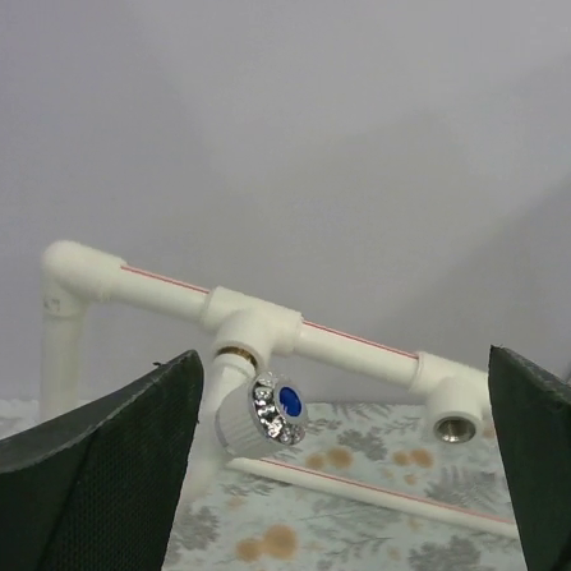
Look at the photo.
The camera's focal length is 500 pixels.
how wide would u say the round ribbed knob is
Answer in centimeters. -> 4.3 cm
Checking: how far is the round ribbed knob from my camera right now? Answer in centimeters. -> 22.6 cm
